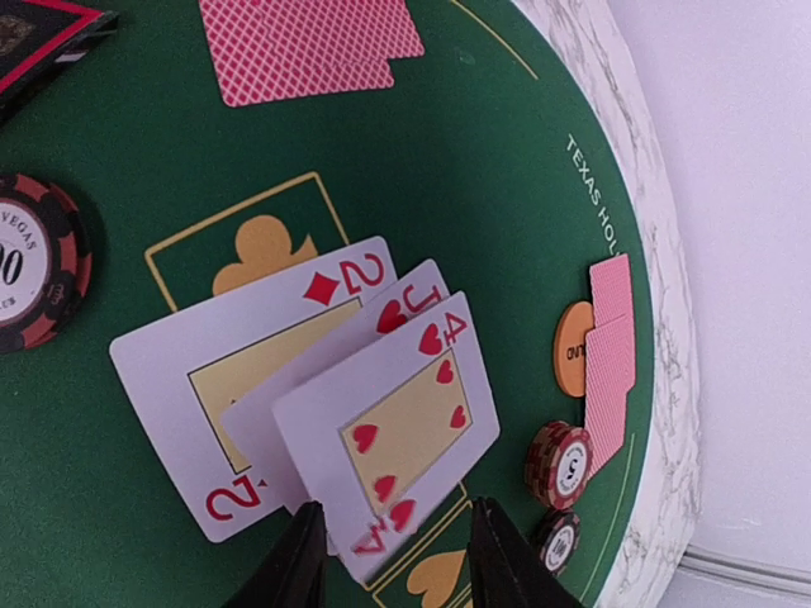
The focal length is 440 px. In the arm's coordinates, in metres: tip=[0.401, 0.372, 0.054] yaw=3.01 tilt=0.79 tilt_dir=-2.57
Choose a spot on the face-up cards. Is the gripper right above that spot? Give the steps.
Face-up cards: pixel (368, 393)
Going straight down, the gripper lands at: (331, 482)
Error right in the image ≈ 0.014 m
Error up in the image ≈ 0.025 m
Image right, in the arm's axes = (cos(yaw), sin(yaw)) = (cos(3.01), sin(3.01)) = (-0.991, 0.131)
Image up, in the arm's axes = (-sin(yaw), cos(yaw)) = (-0.131, -0.991)
Move = error right × image right + error up × image up = 0.014 × (-0.991, 0.131) + 0.025 × (-0.131, -0.991) = (-0.017, -0.023) m
Target = tip + move = (0.401, 0.372) + (-0.017, -0.023) = (0.384, 0.349) m
Distance to move = √((-0.017)² + (-0.023)²) = 0.029 m
Lined up (within 0.02 m)? 0.029 ≥ 0.02, so no
